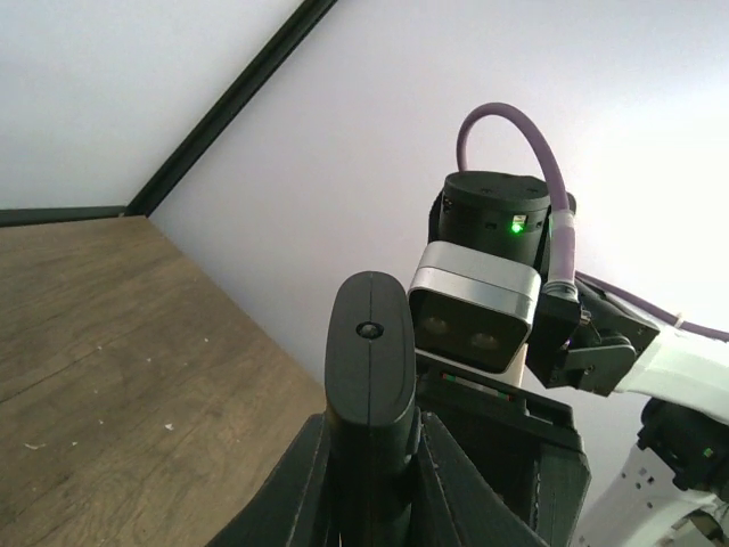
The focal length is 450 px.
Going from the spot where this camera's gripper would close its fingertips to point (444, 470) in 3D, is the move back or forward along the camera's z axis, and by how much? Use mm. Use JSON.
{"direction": "back", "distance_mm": 29}

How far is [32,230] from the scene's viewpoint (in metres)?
0.500

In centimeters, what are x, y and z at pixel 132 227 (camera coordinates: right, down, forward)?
(-36.2, -7.7, 67.8)

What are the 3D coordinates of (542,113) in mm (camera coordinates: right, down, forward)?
(273, -258, 698)

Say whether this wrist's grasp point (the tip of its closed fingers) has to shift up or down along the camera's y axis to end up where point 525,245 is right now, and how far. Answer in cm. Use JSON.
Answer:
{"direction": "up", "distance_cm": 5.1}

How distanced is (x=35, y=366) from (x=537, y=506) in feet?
1.337

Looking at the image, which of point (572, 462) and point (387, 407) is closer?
point (387, 407)

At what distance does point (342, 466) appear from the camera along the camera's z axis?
0.227ft

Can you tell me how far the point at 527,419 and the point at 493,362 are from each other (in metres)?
0.027

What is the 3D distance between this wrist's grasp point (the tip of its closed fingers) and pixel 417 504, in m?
0.037

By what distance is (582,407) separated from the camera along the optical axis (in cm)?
77.3

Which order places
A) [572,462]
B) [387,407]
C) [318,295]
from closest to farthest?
[387,407] → [572,462] → [318,295]

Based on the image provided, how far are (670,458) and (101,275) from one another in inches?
25.23

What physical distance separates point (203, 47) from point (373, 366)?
63.9cm

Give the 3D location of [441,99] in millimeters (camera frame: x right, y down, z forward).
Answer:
(117, -287, 718)

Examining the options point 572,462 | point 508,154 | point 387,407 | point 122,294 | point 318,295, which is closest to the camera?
point 387,407

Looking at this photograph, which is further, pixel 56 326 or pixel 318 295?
pixel 318 295

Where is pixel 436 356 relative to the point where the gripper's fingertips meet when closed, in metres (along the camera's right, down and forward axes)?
(0.028, -0.002, 0.091)

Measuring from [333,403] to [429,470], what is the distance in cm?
1.8

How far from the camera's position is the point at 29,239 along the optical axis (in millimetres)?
484

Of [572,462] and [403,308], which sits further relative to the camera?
[572,462]

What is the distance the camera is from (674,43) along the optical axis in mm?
659

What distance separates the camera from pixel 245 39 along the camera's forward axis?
64.7cm

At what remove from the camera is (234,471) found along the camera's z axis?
0.459 metres

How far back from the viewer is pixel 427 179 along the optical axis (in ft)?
2.430

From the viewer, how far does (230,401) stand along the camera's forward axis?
1.780 feet

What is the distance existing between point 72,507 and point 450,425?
0.975ft
